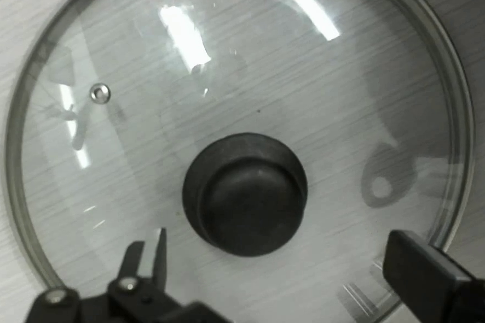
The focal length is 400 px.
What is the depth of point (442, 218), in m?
0.236
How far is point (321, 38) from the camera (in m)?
0.214
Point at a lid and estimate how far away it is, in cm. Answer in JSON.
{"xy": [250, 124], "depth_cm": 22.8}
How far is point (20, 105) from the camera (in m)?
0.221
